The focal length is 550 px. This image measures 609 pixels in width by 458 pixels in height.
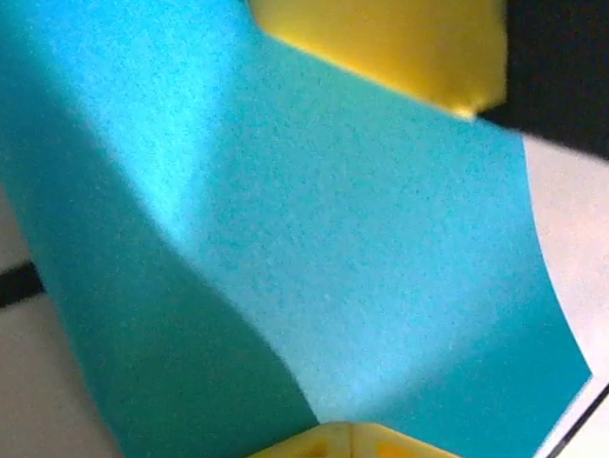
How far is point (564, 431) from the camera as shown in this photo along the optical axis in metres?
0.147

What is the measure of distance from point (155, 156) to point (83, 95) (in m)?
0.011

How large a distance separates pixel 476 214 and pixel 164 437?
0.241 feet

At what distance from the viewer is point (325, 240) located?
88mm

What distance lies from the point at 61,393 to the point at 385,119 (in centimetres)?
6.4

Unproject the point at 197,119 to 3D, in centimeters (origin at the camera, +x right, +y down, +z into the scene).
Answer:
(-1.4, -1.4, 7.3)

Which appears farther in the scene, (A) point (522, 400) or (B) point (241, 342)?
(A) point (522, 400)

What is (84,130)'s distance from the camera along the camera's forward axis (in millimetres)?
64

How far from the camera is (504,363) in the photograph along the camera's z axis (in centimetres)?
12.4

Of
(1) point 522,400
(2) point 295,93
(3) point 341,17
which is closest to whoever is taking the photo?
(3) point 341,17

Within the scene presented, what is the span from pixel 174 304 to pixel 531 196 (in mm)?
89

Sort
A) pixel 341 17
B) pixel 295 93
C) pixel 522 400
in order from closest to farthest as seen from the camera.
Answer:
pixel 341 17 < pixel 295 93 < pixel 522 400

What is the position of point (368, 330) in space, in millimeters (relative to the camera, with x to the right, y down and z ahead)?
(11, 18, 96)

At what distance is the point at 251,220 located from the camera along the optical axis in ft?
0.260

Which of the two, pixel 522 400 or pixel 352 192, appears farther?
pixel 522 400

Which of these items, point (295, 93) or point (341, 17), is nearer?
point (341, 17)

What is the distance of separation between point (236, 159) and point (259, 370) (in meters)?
0.032

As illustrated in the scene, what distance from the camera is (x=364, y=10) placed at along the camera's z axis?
5.8 cm

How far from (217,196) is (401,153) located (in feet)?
0.122

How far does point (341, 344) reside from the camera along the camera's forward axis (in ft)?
0.302

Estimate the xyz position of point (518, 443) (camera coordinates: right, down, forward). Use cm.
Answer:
(5.4, 5.4, 13.1)

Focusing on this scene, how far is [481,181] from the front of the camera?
0.111 meters

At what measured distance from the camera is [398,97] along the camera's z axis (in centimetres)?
9.5
